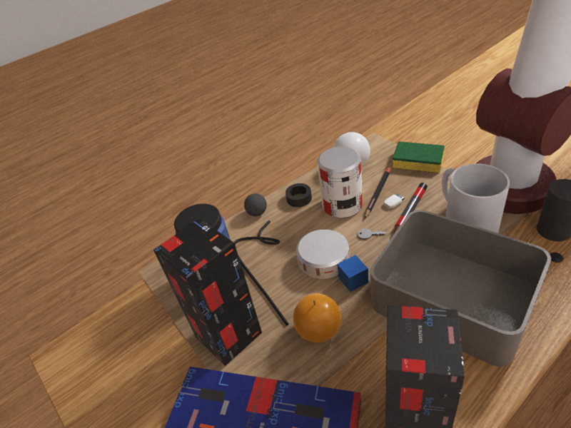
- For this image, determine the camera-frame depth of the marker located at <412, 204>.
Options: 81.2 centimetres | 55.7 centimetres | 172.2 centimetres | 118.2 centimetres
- 81.2 centimetres
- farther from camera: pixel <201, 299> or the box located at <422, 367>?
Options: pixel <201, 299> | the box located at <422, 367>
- pixel <201, 299>
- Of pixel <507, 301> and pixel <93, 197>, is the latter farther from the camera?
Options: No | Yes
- Yes
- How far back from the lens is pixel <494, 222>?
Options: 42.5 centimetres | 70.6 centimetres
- 70.6 centimetres
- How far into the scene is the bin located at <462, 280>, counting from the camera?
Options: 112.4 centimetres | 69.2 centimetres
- 69.2 centimetres
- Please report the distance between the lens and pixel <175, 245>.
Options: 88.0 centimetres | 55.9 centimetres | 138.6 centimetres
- 55.9 centimetres
